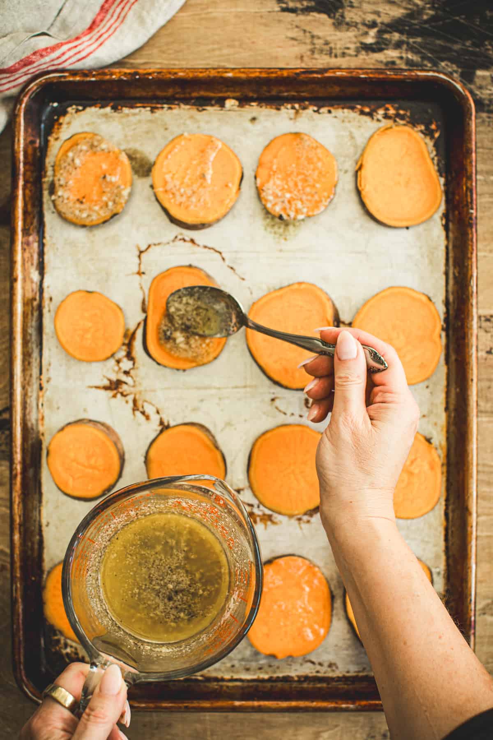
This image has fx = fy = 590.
Along the viewing direction, how far away is the spot at [361, 576]? Answer in meters. Approximately 0.325 meters
Nearer to camera: the glass measuring cup seen at [93, 602], or the silver spoon seen at [233, 316]? The glass measuring cup
Determine whether the spot at [200, 157] is positioned at a distance of less than 0.17 meters from the camera. (yes/no) No
